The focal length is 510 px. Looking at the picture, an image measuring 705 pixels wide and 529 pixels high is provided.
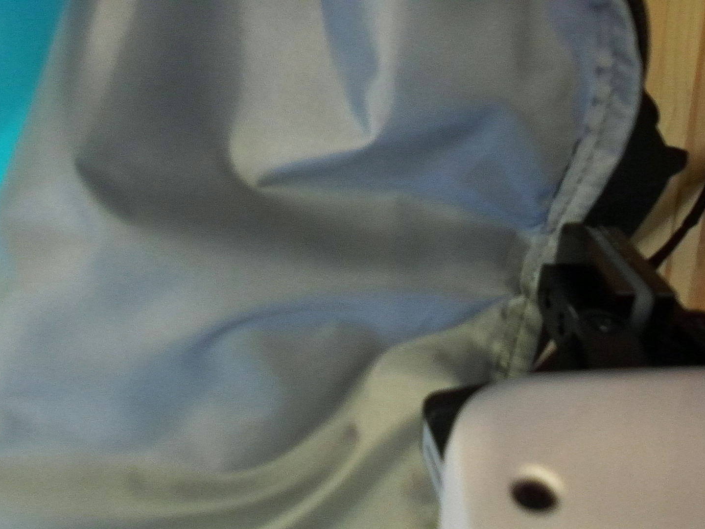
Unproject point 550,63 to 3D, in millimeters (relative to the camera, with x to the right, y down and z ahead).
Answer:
(49, -50, 125)

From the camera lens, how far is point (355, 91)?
12.1 cm

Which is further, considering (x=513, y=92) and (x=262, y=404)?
(x=262, y=404)

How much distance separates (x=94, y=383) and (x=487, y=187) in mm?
117

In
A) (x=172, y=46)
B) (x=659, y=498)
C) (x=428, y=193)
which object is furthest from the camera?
(x=428, y=193)

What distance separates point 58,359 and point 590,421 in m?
0.13

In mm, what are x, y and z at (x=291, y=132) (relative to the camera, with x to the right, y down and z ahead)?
(-15, -32, 125)

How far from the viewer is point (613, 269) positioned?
0.13 m

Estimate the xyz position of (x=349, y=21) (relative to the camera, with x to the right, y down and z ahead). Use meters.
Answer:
(0.000, -0.055, 0.115)

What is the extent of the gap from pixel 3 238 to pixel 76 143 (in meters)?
0.03

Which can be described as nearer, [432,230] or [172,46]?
[172,46]

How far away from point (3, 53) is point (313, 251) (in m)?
0.09

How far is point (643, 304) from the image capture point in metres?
0.12

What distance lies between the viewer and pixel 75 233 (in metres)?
0.12

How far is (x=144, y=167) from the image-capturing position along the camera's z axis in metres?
0.12

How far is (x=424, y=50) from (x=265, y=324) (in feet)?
0.27

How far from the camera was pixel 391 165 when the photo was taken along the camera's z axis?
13.0 cm

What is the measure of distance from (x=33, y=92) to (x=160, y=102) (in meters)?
0.04

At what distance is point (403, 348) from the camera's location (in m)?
0.15

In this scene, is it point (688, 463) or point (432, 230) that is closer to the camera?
point (688, 463)

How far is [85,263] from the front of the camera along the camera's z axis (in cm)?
12.7

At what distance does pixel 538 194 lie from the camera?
139 millimetres

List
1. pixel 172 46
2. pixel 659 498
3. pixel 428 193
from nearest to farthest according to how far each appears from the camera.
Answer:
pixel 659 498
pixel 172 46
pixel 428 193
